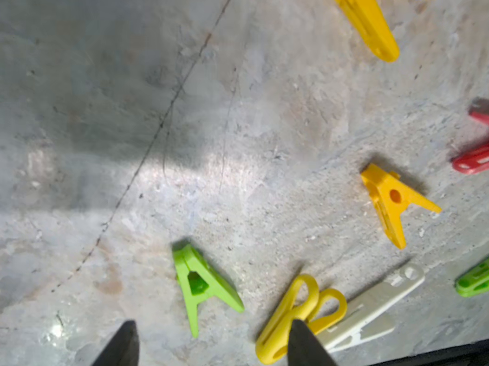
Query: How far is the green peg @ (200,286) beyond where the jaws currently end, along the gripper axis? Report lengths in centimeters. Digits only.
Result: 4.4
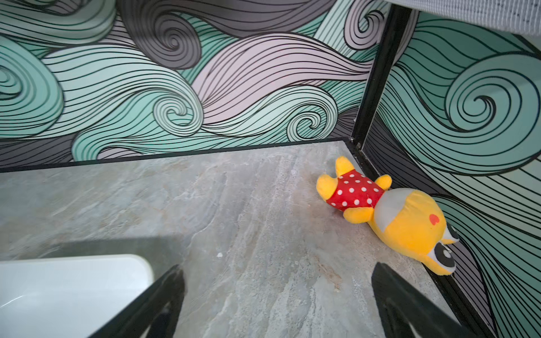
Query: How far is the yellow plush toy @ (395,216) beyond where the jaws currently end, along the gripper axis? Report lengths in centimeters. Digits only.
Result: 15.8
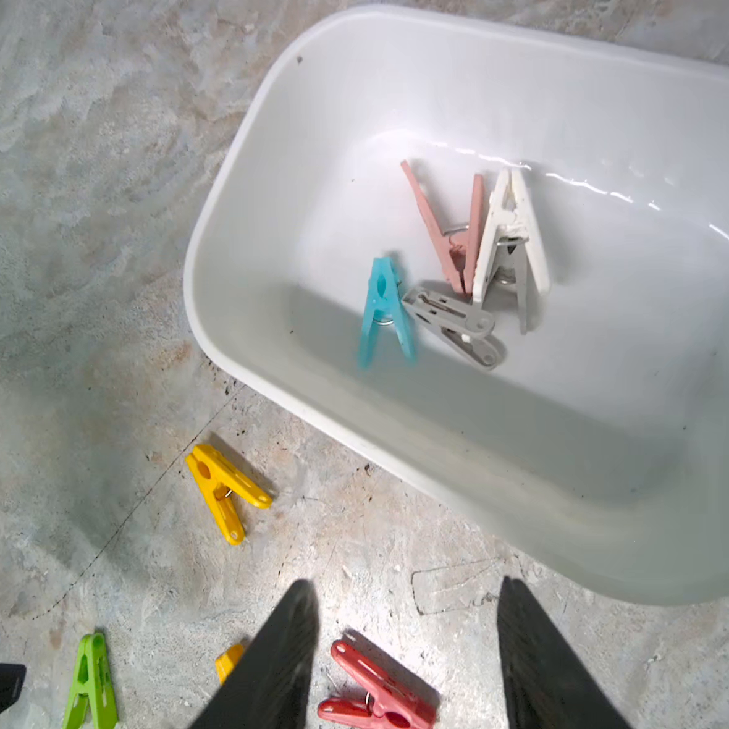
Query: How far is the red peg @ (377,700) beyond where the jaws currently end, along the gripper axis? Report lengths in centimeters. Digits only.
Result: 4.5
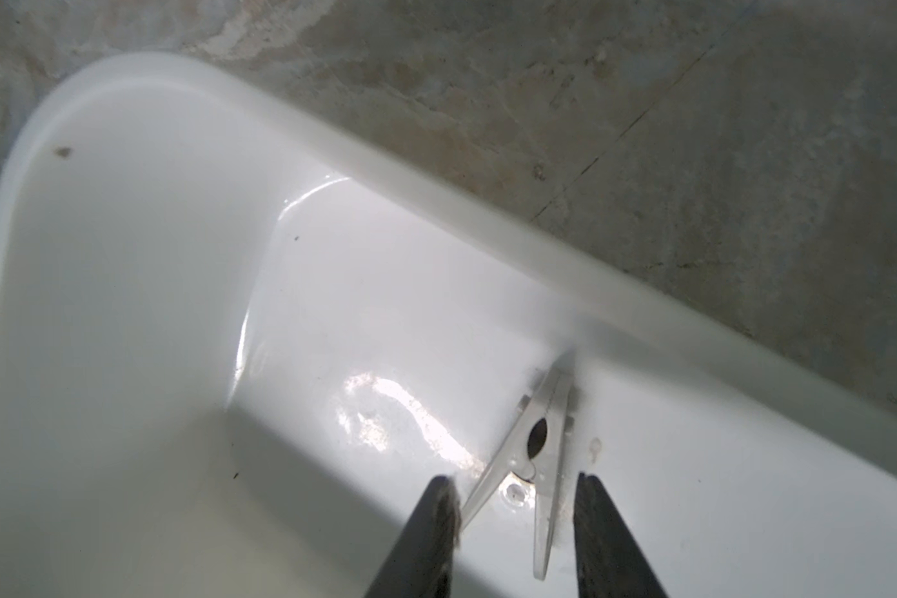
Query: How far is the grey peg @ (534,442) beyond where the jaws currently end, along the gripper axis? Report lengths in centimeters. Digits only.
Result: 2.8
